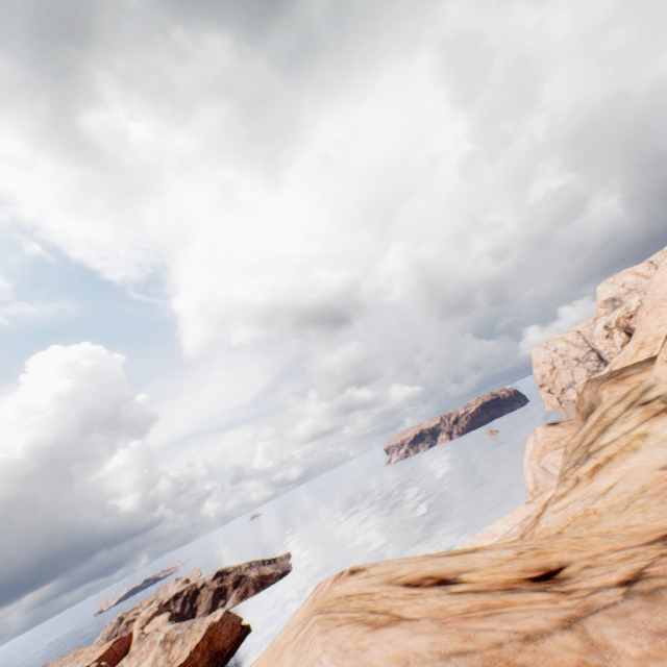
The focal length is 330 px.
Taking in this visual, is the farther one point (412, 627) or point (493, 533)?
point (493, 533)

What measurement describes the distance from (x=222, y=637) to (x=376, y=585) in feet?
268

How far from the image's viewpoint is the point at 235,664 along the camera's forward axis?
2397 inches

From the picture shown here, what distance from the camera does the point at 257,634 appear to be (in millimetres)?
68625

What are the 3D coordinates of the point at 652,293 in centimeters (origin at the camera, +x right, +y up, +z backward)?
(2071, 260, -2162)

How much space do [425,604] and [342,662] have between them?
5.28ft

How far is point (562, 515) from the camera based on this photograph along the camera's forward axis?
8195mm

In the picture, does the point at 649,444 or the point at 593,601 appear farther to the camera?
the point at 649,444

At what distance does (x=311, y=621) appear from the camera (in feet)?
14.8

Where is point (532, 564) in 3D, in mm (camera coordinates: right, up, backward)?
(3246, -3775, -5453)

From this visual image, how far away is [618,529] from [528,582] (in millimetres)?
2587

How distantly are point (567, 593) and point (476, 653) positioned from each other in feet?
5.64

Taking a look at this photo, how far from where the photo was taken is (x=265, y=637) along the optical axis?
65562 mm

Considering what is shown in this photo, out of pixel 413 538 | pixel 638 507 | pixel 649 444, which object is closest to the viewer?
pixel 638 507

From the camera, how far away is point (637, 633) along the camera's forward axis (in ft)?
9.53

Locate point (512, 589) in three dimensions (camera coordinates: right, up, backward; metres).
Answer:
(2.36, -3.38, -4.41)

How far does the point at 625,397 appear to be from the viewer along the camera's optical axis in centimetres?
1224

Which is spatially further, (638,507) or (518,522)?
(518,522)

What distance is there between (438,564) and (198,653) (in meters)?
78.0

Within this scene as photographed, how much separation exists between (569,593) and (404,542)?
8940 centimetres

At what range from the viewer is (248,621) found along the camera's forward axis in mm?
77312

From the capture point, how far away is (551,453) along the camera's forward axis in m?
20.3

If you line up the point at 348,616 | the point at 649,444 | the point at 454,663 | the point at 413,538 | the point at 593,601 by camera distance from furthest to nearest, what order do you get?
the point at 413,538, the point at 649,444, the point at 348,616, the point at 593,601, the point at 454,663
